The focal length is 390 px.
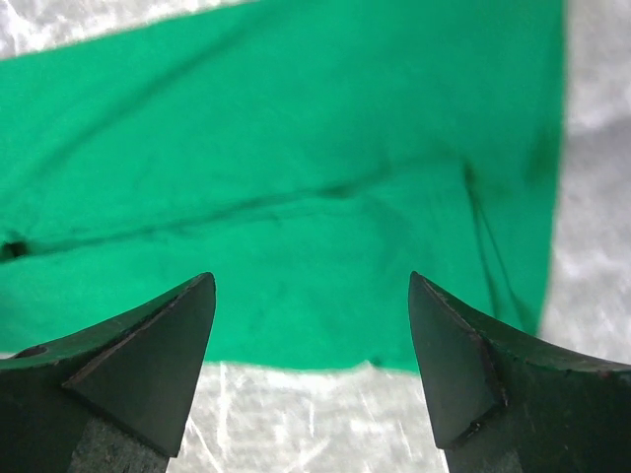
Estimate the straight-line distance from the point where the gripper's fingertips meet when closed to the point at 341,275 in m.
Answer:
0.093

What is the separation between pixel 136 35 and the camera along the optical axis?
21.7cm

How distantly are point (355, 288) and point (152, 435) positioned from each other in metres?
0.159

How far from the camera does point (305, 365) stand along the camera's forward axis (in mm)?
274

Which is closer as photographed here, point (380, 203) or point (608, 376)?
point (608, 376)

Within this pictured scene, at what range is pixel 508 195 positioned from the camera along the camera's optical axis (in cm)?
19.9

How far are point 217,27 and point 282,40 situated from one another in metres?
0.037

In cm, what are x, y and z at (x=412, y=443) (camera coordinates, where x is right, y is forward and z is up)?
(6.5, 27.9, -15.2)

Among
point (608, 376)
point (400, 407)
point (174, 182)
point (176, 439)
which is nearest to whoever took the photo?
point (608, 376)

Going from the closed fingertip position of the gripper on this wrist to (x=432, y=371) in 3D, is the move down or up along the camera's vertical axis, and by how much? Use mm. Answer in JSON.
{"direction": "down", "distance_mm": 22}

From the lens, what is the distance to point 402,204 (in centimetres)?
21.5

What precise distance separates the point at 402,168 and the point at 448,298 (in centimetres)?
10.8

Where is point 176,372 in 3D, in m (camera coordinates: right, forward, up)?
(-0.042, 0.110, -0.040)

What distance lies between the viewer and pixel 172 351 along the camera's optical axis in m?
0.107

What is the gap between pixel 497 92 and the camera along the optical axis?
0.183 metres

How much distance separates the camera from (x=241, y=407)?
31.4 cm

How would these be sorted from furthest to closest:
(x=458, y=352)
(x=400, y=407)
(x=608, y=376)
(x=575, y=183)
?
(x=400, y=407), (x=575, y=183), (x=458, y=352), (x=608, y=376)

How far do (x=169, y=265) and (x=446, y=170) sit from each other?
19.4 cm

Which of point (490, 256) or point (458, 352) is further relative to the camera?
point (490, 256)

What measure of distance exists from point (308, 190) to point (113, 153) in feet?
0.427

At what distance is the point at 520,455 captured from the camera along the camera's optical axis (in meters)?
0.067

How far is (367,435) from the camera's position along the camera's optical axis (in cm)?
28.8

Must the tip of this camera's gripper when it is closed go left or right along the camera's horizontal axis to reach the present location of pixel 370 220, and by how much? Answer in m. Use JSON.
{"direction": "right", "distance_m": 0.032}

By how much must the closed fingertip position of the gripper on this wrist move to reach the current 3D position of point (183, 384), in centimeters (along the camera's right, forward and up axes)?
(-3.7, -3.4, -2.7)

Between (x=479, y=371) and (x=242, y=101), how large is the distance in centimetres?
18.7

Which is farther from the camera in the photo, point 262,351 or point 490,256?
point 262,351

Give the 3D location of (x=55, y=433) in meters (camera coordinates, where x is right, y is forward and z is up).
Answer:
(-0.044, 0.064, -0.033)
